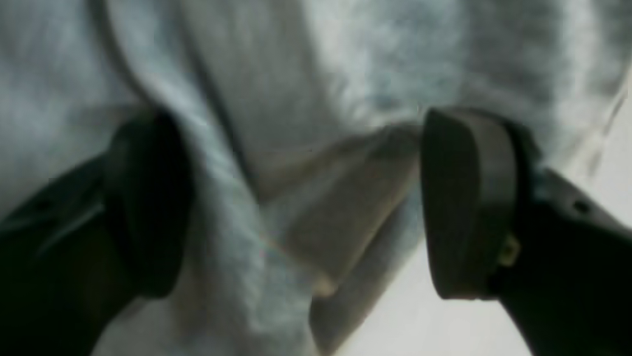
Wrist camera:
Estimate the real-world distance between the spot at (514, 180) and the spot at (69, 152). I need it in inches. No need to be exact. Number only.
4
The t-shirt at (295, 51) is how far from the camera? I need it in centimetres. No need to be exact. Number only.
10
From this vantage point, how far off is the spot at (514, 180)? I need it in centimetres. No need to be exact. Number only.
8
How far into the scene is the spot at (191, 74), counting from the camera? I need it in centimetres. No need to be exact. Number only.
10
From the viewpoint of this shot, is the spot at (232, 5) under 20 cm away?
yes
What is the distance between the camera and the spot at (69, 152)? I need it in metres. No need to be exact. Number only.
0.10
